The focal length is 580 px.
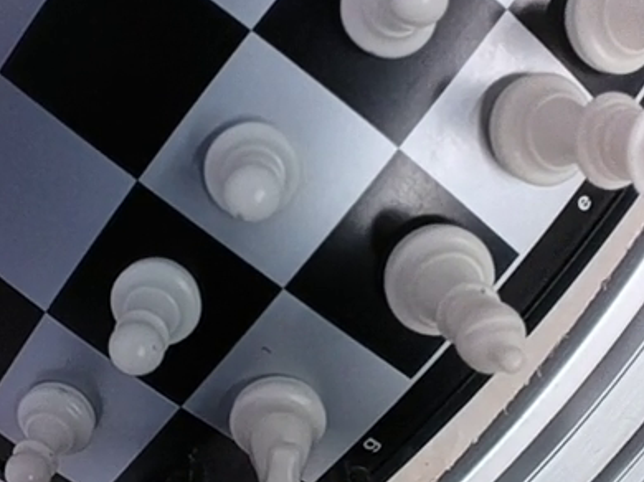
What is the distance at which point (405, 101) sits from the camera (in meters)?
0.096

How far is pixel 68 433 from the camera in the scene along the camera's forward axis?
98 mm

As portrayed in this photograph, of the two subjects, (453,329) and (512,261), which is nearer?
(453,329)

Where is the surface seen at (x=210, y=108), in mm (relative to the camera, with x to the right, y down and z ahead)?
(-18, -22, 93)

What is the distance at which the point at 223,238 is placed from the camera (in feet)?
0.324

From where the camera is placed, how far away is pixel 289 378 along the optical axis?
107mm

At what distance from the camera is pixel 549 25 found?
95 mm

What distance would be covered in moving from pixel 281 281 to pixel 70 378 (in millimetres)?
46

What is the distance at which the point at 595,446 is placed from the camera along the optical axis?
142 millimetres

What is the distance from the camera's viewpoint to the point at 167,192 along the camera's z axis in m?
0.096

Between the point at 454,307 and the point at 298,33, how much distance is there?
0.049 m

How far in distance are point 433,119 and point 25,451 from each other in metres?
0.091

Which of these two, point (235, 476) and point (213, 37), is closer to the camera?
point (213, 37)

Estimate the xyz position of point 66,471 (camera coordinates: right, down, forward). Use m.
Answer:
(-0.053, 0.050, 0.110)

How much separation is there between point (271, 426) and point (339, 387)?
17 millimetres

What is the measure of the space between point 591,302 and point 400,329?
5.7 centimetres

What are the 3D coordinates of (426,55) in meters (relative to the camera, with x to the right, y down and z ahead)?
(0.018, -0.031, 0.094)

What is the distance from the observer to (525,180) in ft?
0.316

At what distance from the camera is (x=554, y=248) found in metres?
0.107

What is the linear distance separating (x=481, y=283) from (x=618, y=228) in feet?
0.192
